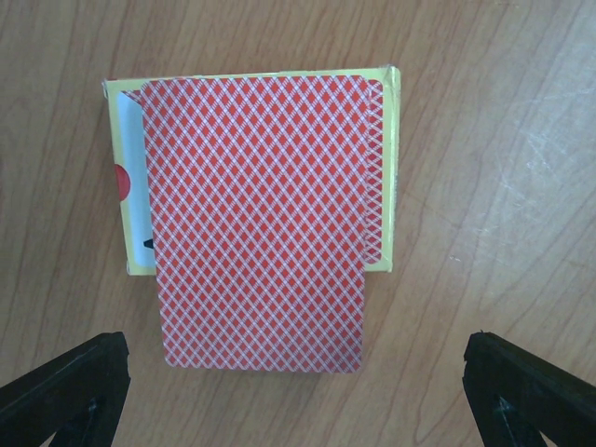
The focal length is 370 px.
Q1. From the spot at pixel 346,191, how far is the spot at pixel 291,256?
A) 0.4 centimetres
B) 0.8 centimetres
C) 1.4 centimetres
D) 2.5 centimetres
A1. D)

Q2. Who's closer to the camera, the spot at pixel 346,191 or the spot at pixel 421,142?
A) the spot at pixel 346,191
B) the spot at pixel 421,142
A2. A)

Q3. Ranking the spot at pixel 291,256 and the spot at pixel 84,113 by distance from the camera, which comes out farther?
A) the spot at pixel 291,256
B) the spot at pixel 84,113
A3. B)

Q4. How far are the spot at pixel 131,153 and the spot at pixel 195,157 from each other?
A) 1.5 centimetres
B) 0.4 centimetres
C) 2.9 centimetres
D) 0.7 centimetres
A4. C)

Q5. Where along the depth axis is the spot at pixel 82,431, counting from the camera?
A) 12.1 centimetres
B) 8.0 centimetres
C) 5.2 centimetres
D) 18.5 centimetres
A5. B)

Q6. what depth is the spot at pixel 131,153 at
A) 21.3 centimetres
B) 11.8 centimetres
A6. B)

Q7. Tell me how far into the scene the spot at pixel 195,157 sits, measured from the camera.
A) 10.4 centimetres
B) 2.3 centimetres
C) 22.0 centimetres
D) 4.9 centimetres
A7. A)

